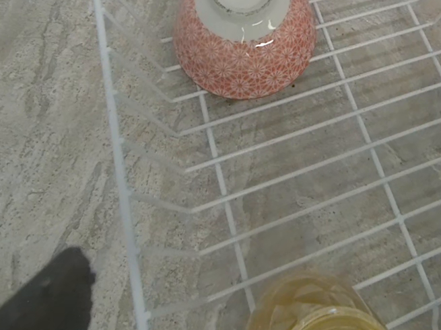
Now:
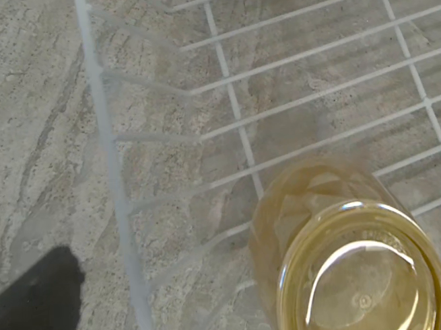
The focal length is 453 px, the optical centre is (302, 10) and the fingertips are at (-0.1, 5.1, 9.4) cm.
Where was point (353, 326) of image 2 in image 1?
out of view
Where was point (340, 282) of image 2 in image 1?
out of view
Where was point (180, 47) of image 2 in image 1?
[184, 168]
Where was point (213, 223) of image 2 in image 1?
out of view
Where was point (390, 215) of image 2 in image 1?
[363, 319]
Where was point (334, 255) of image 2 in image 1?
out of view
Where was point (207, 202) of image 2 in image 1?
[203, 317]
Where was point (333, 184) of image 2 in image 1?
[316, 294]
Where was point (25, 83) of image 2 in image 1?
[44, 202]
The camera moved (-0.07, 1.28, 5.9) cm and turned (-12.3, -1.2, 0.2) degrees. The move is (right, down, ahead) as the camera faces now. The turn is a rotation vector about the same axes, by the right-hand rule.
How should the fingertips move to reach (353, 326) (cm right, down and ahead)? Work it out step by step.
Match in image 1: out of view, so can't triangulate
Depth ≈ 15.9 cm
Right of the camera ≈ 1.8 cm
Down from the camera ≈ 10.4 cm
Offset = (right, down, depth) − fingertips = (1.8, 10.4, 15.9) − (-0.1, 5.1, 9.4) = (1.9, 5.3, 6.5) cm
Would closing now pinch that exact spot? no
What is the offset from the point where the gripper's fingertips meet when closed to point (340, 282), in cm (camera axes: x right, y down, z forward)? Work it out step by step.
Match in image 1: out of view, so can't triangulate
Depth ≈ 16.1 cm
Right of the camera ≈ 1.4 cm
Down from the camera ≈ 9.0 cm
Offset = (right, down, depth) − fingertips = (1.4, 9.0, 16.1) − (-0.1, 5.1, 9.4) = (1.5, 3.9, 6.7) cm
Would closing now pinch that exact spot? no
